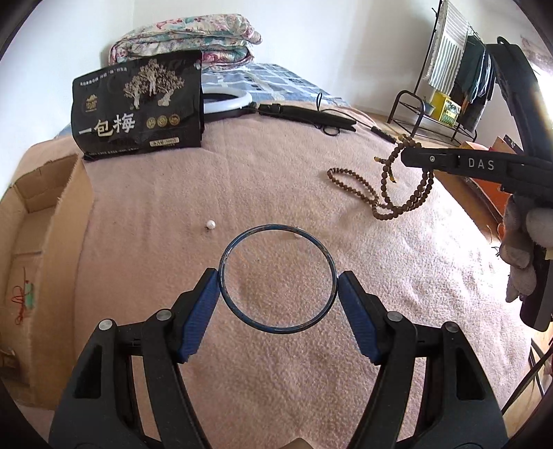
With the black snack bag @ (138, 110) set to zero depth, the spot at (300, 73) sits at 111.0 cm.
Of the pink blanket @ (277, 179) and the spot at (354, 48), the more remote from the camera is the spot at (354, 48).
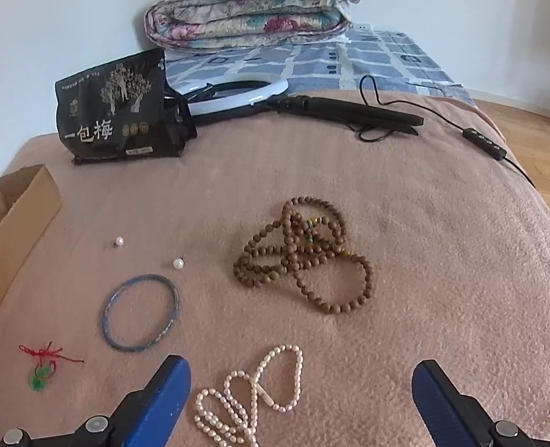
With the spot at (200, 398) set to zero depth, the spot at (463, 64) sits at 112.8 cm.
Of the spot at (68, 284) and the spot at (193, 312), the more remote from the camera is the spot at (68, 284).
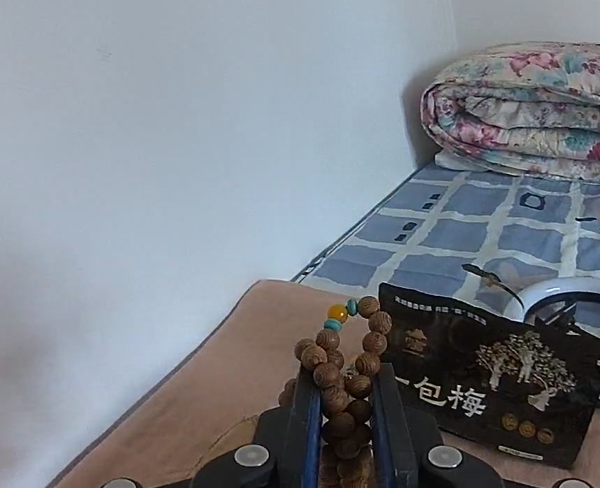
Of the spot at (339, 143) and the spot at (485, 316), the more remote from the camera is the spot at (339, 143).
